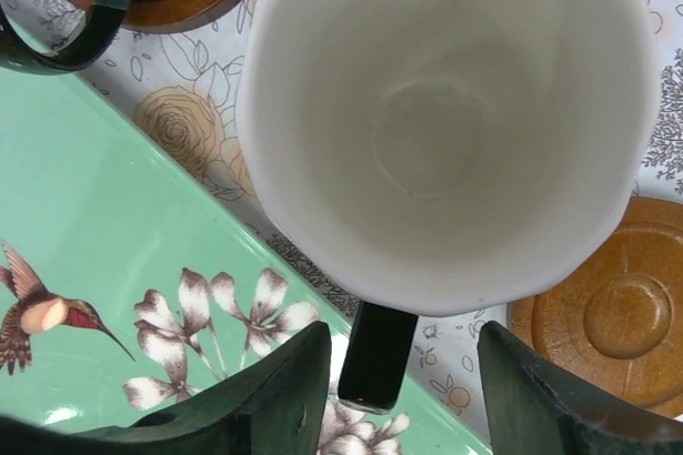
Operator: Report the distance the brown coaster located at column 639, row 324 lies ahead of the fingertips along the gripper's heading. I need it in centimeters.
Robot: Something like 4.2 centimeters.
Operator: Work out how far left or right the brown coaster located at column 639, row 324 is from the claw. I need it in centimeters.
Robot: Roughly 10.9 centimeters to the right for the brown coaster located at column 639, row 324.
